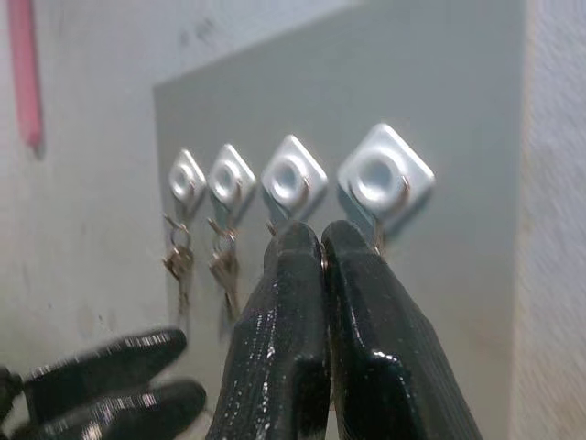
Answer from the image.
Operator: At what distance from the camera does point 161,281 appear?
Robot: Point 161,281 sits about 37.2 cm away.
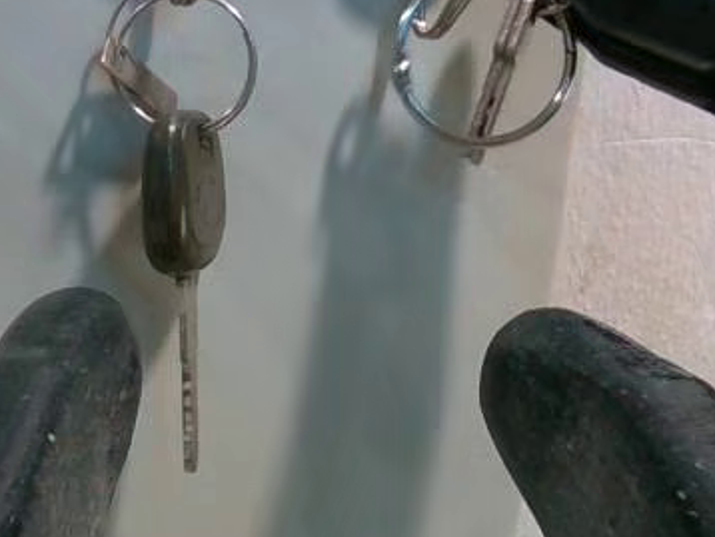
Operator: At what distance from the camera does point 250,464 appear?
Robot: Point 250,464 sits about 22.7 cm away.
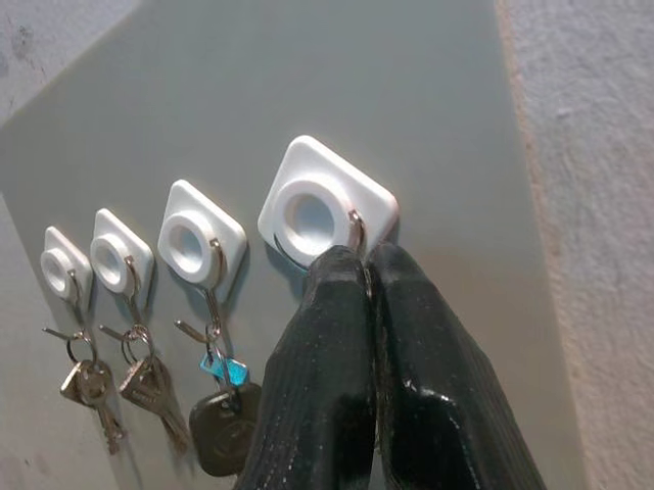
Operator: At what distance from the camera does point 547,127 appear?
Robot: Point 547,127 sits about 9.7 cm away.
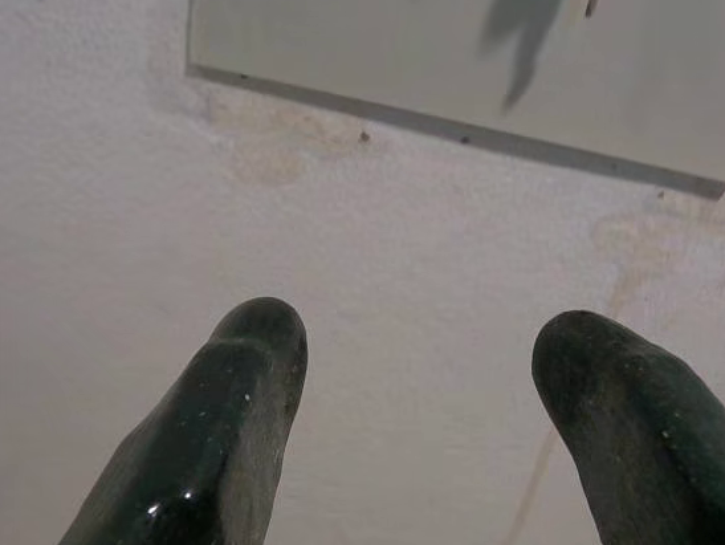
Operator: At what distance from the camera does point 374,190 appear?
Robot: Point 374,190 sits about 32.1 cm away.
